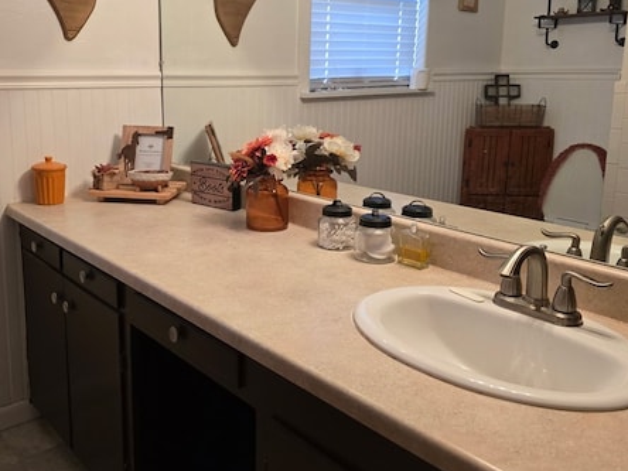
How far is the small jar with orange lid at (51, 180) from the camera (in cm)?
205.7
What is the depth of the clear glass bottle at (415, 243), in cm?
142.5
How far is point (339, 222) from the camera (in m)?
1.558
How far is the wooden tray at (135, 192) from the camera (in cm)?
212.3
